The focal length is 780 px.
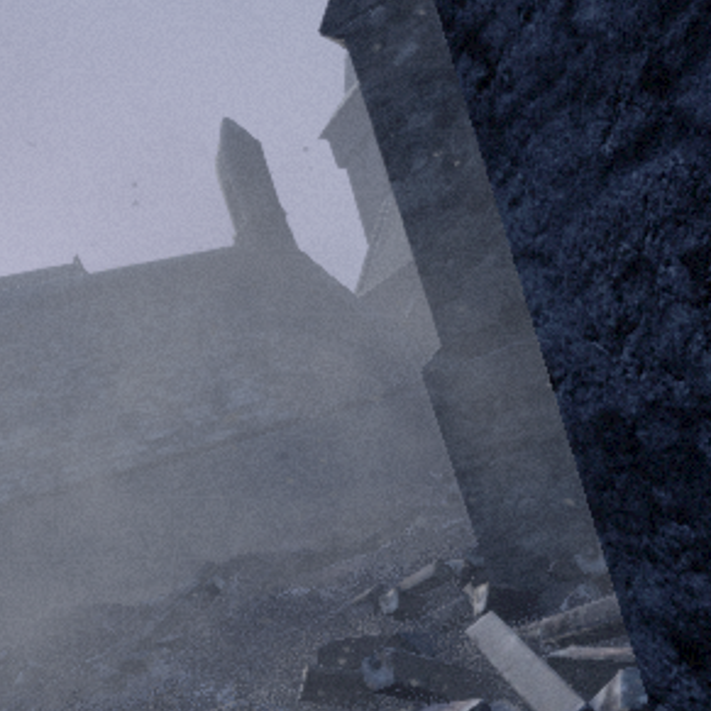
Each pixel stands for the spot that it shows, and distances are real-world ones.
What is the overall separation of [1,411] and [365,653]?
16124 millimetres

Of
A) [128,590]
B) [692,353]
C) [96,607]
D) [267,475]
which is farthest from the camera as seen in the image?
[267,475]

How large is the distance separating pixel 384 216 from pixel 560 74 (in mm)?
32750

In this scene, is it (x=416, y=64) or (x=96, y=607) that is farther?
(x=96, y=607)

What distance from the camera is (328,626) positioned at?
7008 mm

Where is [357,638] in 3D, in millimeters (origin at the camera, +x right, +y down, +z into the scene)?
(22, 2020, 5289)

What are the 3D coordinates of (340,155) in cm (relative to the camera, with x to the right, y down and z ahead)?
(-57, -857, 3688)

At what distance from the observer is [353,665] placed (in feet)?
16.1

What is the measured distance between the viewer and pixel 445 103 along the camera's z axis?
566cm

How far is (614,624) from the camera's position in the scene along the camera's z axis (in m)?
4.28

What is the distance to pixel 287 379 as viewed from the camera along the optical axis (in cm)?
2061

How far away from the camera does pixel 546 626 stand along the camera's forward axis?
4726 millimetres

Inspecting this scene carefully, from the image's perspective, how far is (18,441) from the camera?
18088 mm

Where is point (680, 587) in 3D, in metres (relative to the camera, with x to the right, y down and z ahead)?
(0.72, 0.52, 1.65)

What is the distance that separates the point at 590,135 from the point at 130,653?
937 centimetres

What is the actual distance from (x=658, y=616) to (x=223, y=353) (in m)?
20.2

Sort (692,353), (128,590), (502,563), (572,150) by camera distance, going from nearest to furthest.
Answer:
(692,353), (572,150), (502,563), (128,590)

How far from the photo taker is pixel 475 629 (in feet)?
15.8

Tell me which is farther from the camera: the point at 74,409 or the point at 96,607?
the point at 74,409

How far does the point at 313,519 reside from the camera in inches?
590

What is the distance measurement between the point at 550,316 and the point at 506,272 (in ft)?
12.2

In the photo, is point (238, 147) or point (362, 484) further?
point (238, 147)

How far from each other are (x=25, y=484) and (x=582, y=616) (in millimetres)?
15063
